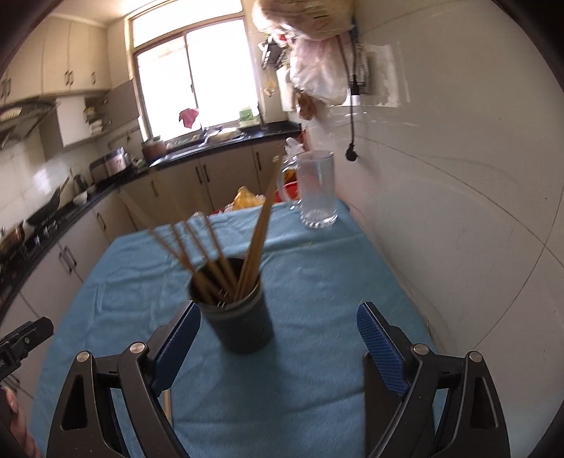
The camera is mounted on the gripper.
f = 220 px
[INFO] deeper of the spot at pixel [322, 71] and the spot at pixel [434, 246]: The spot at pixel [322, 71]
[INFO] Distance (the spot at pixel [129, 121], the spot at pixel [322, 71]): 1.925 metres
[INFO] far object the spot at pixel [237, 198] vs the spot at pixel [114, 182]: The spot at pixel [114, 182]
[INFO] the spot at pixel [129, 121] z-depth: 1.443 metres
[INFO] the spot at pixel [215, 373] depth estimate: 0.223 metres
